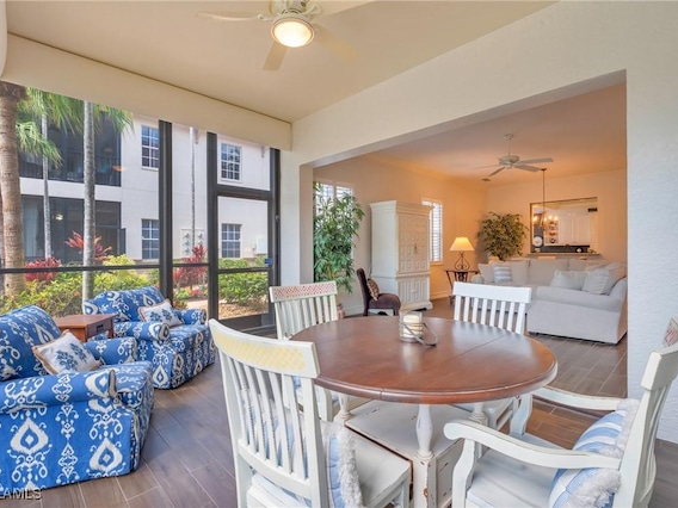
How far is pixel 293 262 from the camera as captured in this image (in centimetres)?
499

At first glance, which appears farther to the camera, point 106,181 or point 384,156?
point 384,156

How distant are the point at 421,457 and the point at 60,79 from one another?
164 inches

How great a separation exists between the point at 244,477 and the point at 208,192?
3991 mm

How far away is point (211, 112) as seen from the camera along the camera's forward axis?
4204 millimetres

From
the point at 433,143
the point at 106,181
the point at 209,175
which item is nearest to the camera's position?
the point at 106,181

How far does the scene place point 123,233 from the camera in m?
3.87

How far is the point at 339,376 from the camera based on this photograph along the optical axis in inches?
48.8

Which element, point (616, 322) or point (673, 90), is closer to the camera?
point (673, 90)

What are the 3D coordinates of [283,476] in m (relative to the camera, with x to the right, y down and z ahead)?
(-0.16, 0.63, 0.98)

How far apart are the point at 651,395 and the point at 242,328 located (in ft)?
15.2

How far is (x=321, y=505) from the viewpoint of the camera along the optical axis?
909mm

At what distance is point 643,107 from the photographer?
86.2 inches

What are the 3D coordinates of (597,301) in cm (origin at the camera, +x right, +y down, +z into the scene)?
(327, 60, 433)

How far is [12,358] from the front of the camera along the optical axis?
1.87 metres

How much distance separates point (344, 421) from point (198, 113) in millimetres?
3839

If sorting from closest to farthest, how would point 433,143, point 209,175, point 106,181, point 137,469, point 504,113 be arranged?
point 137,469 < point 504,113 < point 106,181 < point 209,175 < point 433,143

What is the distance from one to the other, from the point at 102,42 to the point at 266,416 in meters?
3.63

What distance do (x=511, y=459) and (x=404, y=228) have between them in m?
5.25

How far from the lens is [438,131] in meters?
3.48

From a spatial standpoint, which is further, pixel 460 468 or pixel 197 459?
pixel 197 459

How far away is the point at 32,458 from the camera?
1.77 m

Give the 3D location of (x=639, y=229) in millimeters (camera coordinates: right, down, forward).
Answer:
(1934, -157, 2206)
